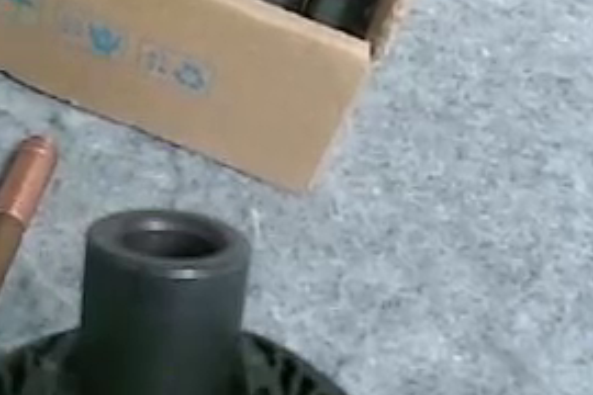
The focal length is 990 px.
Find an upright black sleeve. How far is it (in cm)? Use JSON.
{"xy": [157, 345], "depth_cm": 11.0}
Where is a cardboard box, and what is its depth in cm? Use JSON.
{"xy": [73, 14], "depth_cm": 23.6}
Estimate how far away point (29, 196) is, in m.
0.230
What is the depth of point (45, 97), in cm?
25.9
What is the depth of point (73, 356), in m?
0.119
